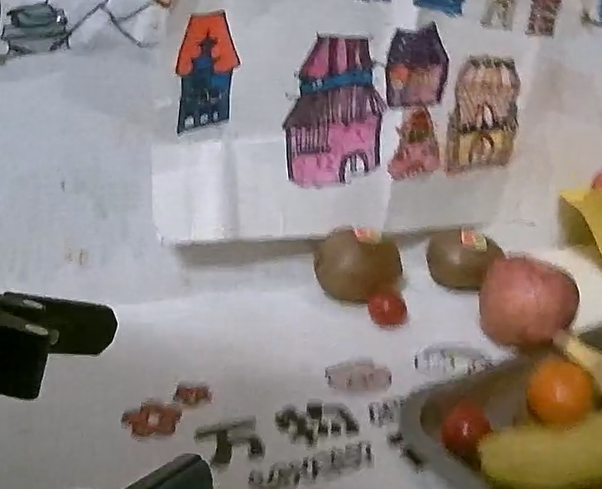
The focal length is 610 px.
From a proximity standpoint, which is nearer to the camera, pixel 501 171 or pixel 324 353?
pixel 324 353

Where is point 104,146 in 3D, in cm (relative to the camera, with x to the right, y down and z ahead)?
(-13.0, -6.5, 39.1)

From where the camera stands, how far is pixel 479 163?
51.4 cm

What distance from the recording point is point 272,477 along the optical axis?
0.912 feet

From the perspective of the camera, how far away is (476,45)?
47.5cm

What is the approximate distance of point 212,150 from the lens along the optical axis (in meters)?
0.421

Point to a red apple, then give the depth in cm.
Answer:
(526, 299), 37.8 cm

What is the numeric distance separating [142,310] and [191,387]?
100mm

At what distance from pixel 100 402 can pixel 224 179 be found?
0.578ft

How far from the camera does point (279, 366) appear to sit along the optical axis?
1.205 ft

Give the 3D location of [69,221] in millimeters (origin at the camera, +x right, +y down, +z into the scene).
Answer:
(-157, -18, 398)

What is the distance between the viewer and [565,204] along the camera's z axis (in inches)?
23.31

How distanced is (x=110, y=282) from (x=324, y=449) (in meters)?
0.206

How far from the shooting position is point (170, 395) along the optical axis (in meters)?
0.335

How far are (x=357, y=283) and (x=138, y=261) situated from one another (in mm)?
155

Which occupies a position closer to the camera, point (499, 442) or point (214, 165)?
point (499, 442)

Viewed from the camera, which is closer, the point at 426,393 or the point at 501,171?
the point at 426,393

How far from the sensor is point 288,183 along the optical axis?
0.448m
